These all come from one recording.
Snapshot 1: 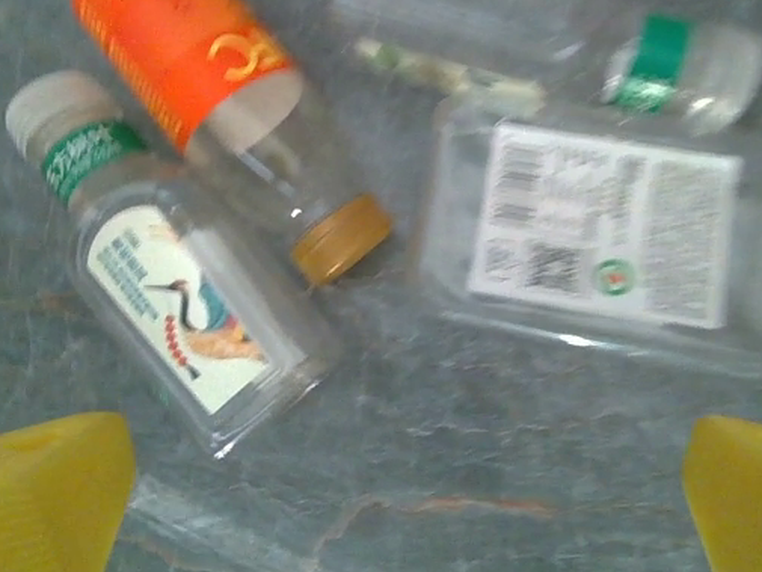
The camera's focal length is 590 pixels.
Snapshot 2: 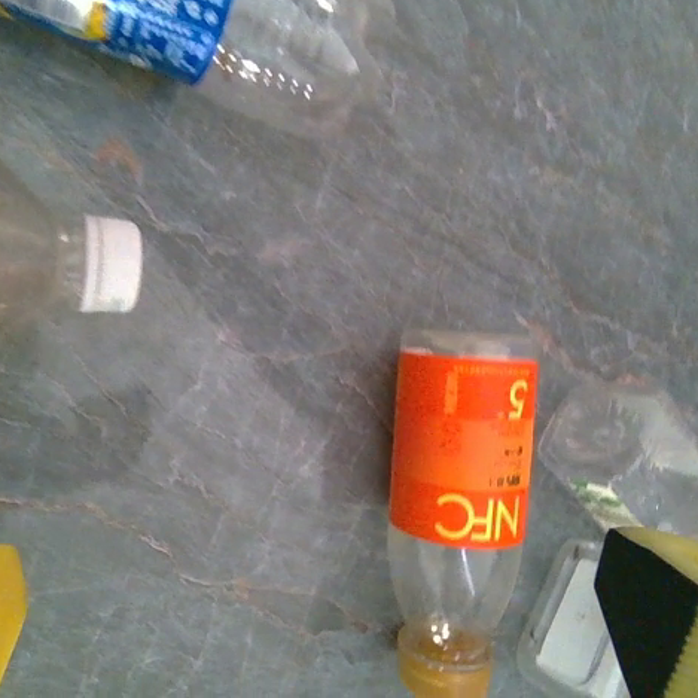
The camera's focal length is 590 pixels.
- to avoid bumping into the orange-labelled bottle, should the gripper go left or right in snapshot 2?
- left
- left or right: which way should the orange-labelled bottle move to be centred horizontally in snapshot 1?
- right
